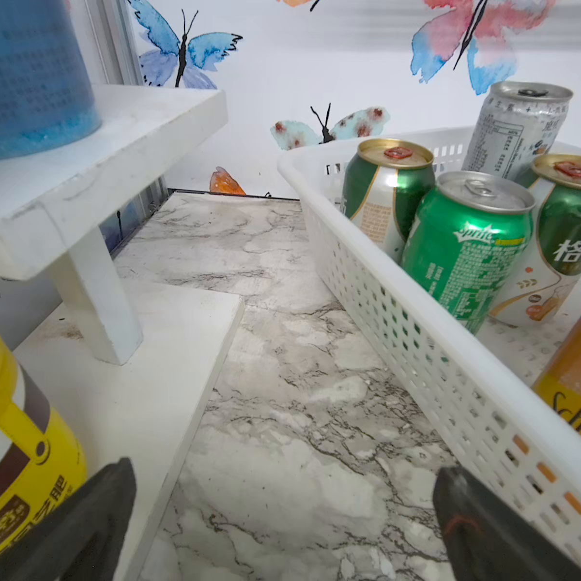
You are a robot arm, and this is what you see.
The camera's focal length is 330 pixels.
Q: Moving the silver can @ (524,112) horizontally to reach the dark green can @ (389,172): right or left?
A: left
Q: which way should the bright green can @ (472,226) move sideways to be horizontally centered in the image? one word please.
A: left
Q: To land on the bright green can @ (472,226), should the silver can @ (524,112) move up or down on screen?
A: down
Q: Should the gripper go down or up in the frame to narrow its gap to the dark green can @ (389,172)?
A: up
